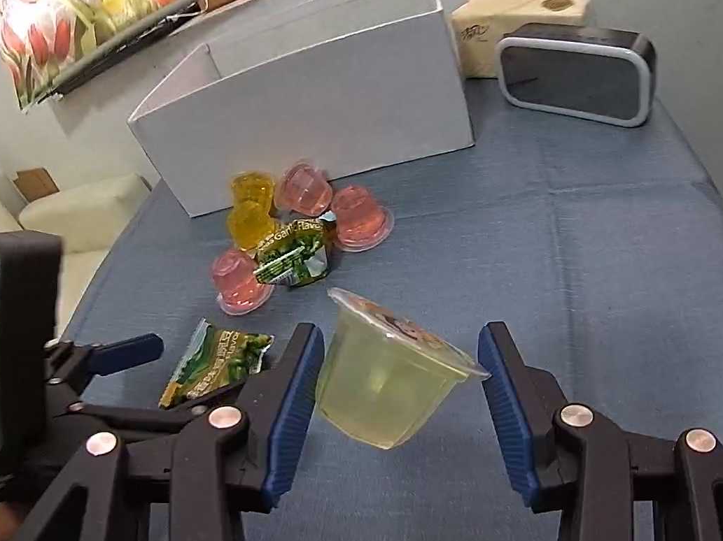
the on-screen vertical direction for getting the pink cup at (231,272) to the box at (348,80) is up
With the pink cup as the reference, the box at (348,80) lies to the right in the picture.
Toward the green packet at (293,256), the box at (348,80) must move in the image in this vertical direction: down.
